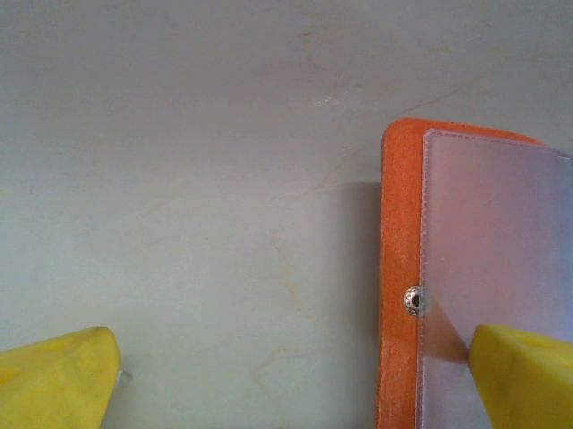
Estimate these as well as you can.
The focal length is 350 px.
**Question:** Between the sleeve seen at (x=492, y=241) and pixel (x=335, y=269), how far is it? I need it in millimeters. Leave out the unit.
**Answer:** 48

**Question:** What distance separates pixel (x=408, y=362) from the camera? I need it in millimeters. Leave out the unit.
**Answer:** 95

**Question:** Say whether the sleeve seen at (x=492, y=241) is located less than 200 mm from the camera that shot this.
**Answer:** yes

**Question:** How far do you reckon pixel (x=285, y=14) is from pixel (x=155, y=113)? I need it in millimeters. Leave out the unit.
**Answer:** 60

